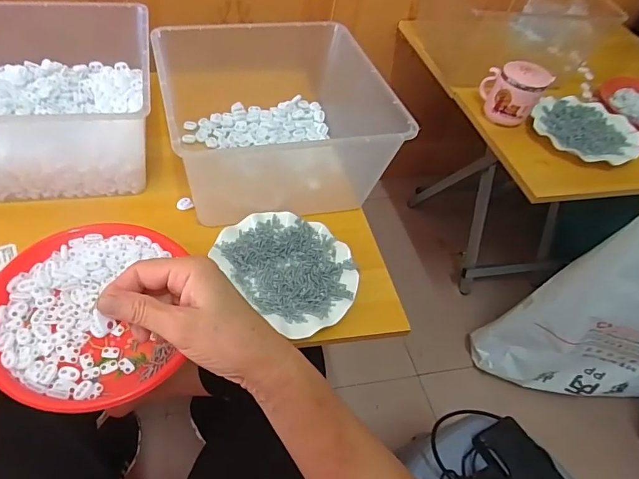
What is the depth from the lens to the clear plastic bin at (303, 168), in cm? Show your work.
Edge pixels: (166, 123), (417, 123)
Actual size across the view ≈ 35.5 cm
Apparent size = 417 - 166 = 251 px
Focal length ≈ 430 px
Distance from the camera = focal length · actual size / apparent size = 430 · 35.5 / 251 = 60.8 cm
